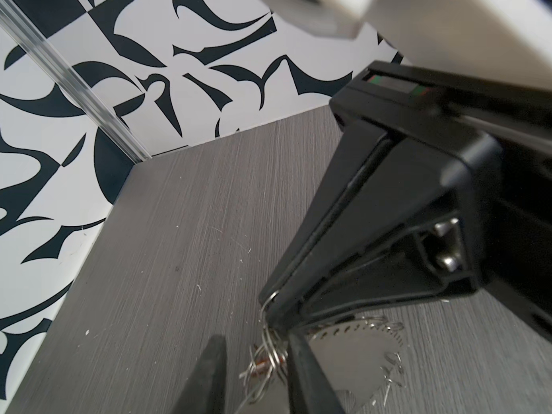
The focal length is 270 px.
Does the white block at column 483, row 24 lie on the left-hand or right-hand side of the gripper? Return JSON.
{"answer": "right"}
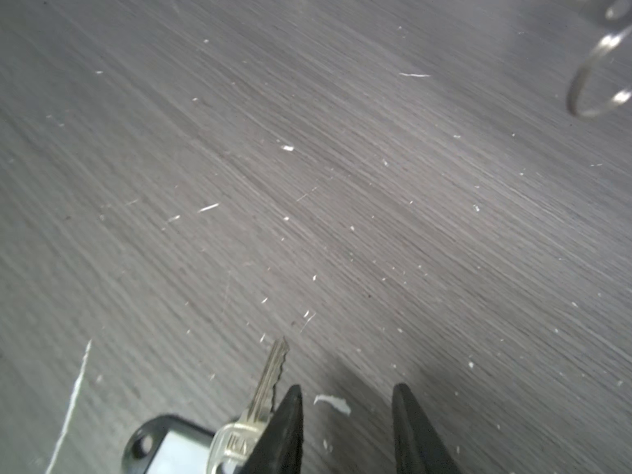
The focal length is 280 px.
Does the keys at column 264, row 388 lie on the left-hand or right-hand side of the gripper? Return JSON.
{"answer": "left"}
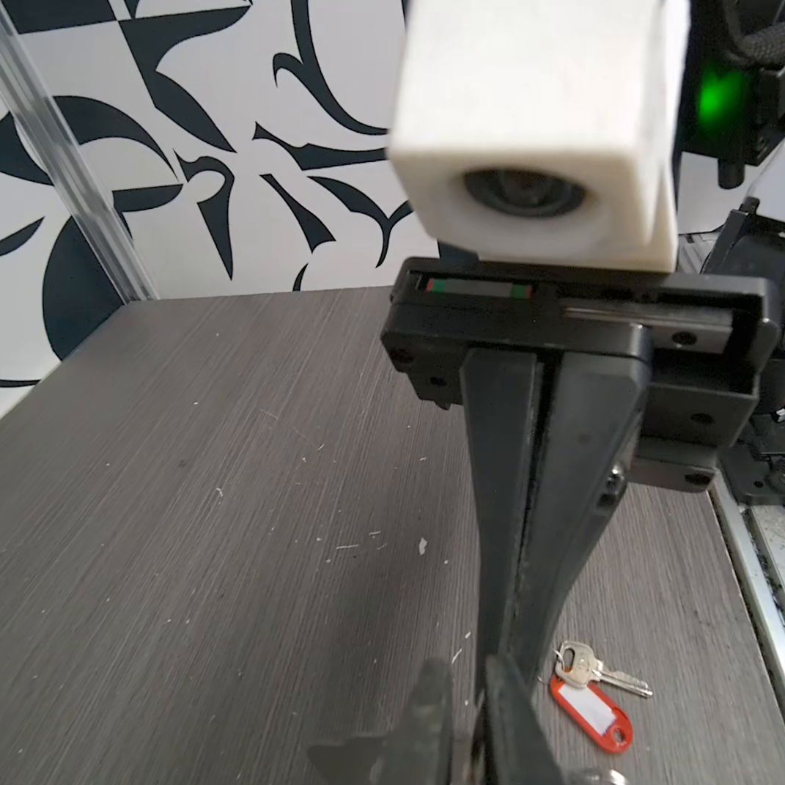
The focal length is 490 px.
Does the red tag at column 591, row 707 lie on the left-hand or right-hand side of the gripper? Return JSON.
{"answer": "right"}
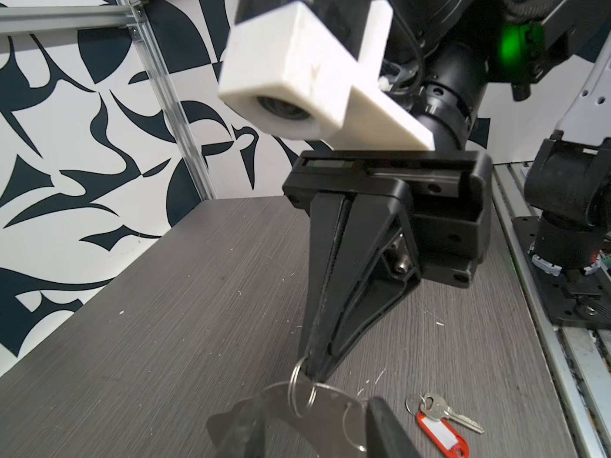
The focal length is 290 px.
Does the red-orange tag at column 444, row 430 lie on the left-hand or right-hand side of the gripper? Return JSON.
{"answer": "right"}
